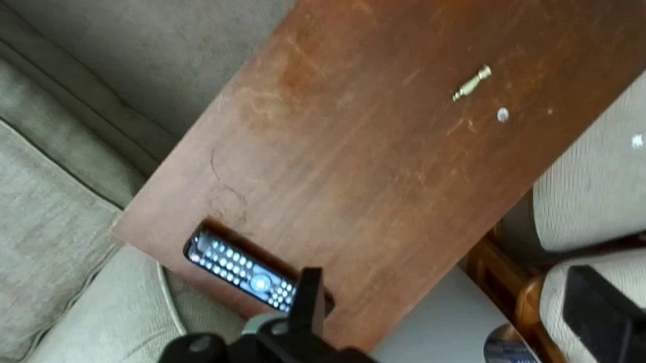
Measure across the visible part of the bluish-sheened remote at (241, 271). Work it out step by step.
Actual size ≈ 4.4 cm
Endpoints: (233, 285), (251, 256)
Size in the image = √((251 − 233)² + (285 − 256)²) = 34 px
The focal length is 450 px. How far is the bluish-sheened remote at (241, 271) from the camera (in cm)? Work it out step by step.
Depth = focal length × actual size ÷ size in the image = 450 × 4.4 ÷ 34 = 58.2 cm
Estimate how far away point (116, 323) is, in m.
0.556
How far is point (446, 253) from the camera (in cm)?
64.3
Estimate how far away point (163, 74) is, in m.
0.991
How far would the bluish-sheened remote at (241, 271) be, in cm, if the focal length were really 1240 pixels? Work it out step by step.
Depth = focal length × actual size ÷ size in the image = 1240 × 4.4 ÷ 34 = 160.5 cm
